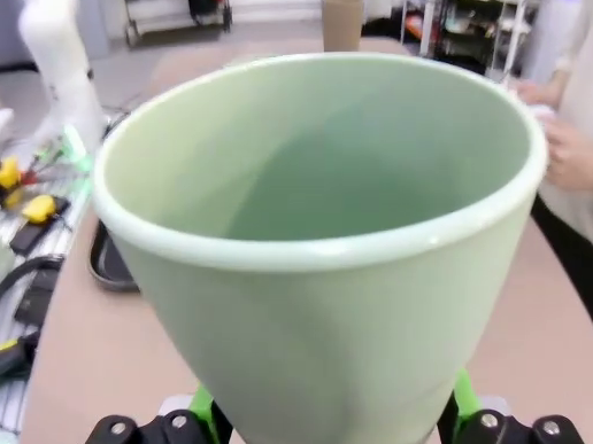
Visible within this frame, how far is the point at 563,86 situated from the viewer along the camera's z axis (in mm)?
569

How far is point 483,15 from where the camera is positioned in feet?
8.601

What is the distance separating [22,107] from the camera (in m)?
2.913

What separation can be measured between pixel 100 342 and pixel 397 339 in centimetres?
39.3

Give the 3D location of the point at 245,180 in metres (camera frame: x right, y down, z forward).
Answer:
(-0.014, -0.012, 0.115)

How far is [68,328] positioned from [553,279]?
536 millimetres

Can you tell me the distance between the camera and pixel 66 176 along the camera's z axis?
822 millimetres

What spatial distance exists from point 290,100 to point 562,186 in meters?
0.484

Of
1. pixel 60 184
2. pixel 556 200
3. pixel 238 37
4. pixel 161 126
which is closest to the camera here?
pixel 161 126

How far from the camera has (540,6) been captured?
2.464m

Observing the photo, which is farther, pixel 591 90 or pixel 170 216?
pixel 591 90

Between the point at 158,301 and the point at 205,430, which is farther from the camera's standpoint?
the point at 205,430

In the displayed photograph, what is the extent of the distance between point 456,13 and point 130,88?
2563mm

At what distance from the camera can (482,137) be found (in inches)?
3.35

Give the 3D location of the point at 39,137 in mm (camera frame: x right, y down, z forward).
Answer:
(-591, -199, 817)

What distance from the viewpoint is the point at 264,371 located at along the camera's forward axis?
0.064m

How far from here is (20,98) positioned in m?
3.072

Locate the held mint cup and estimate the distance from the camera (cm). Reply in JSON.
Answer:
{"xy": [325, 265], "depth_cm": 4.9}
